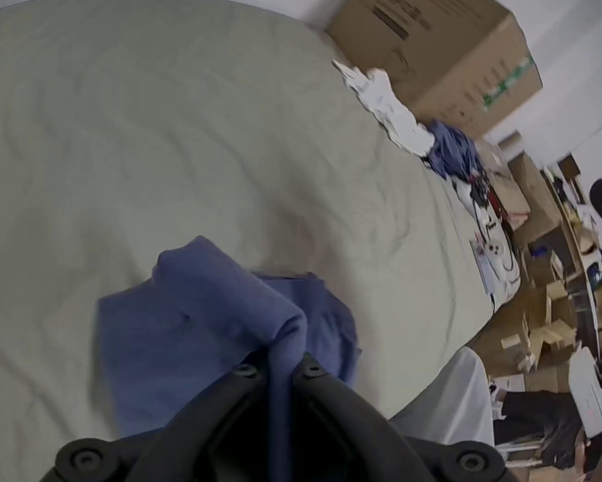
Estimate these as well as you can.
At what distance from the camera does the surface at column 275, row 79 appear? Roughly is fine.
Around 20 inches
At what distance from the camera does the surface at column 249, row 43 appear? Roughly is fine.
Around 21 inches
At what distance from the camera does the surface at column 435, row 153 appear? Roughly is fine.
Around 27 inches
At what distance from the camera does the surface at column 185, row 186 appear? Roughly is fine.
Around 12 inches
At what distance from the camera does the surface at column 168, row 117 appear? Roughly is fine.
Around 13 inches
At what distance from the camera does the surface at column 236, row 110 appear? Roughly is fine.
Around 16 inches
